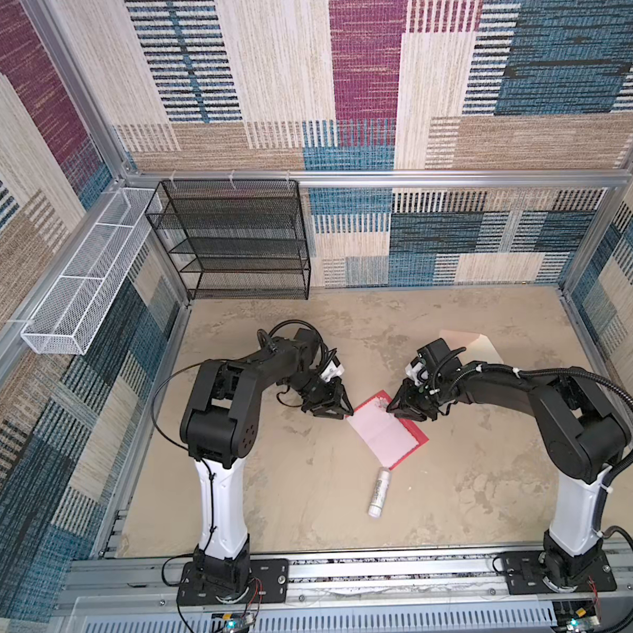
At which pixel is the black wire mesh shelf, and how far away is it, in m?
(228, 239), 1.117 m
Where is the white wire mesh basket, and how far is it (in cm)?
(65, 320), 71.3 cm
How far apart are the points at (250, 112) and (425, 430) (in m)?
0.80
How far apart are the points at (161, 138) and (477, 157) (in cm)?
72.3
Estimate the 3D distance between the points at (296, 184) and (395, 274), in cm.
42.8
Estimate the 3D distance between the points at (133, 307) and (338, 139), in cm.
64.7
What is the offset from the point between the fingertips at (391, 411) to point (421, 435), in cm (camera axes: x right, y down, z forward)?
6.8, 5.3, -1.8
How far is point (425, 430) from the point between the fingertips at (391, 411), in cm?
9.0
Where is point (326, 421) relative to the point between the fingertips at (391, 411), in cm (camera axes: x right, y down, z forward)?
-15.4, 2.5, 0.5
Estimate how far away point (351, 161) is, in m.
0.95
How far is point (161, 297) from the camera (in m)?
1.14
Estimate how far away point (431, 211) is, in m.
1.07
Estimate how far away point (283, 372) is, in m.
0.72
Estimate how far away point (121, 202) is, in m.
0.92
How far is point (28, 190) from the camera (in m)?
0.69
